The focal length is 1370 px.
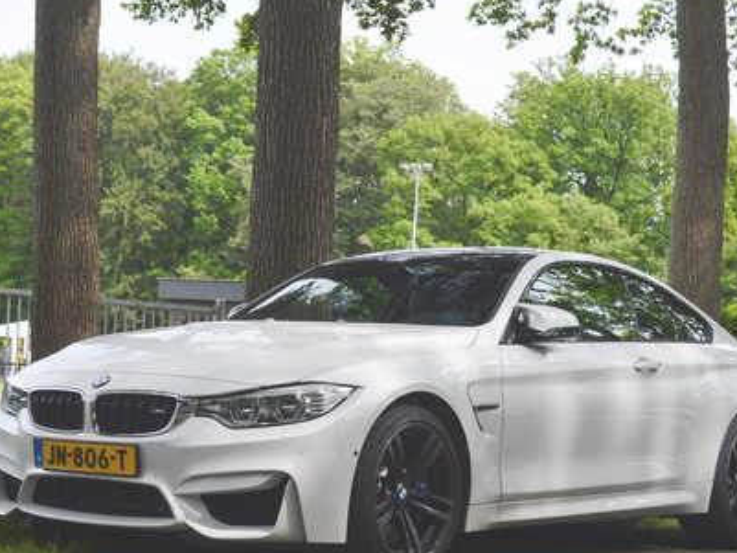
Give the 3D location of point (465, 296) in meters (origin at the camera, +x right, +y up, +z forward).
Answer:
(0.51, -0.11, 7.25)

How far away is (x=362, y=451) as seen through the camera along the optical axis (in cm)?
602

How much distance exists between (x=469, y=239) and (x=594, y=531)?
48709 millimetres

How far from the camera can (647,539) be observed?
856 cm

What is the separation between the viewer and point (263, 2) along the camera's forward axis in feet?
31.9

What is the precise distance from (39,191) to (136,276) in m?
48.7

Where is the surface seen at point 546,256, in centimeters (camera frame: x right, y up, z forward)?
(100, 11, 778)

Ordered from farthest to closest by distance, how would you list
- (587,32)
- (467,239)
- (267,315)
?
(467,239)
(587,32)
(267,315)

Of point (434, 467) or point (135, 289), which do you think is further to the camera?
point (135, 289)

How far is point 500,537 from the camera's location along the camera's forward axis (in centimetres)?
828

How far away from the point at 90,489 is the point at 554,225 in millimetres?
47584

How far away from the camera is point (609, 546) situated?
26.4ft

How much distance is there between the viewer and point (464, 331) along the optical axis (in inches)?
270

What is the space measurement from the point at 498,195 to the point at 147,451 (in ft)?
170

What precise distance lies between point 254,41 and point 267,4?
409 inches

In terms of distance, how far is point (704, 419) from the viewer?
8125mm

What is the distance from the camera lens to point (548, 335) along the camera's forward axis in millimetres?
7234

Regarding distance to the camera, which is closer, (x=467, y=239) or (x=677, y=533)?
(x=677, y=533)

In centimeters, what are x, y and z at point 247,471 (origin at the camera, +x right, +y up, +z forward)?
(-52, -83, 584)

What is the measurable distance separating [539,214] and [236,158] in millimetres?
14924

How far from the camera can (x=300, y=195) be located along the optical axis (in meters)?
9.47

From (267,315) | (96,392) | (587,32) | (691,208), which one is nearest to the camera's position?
(96,392)

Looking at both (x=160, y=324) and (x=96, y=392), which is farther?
(x=160, y=324)
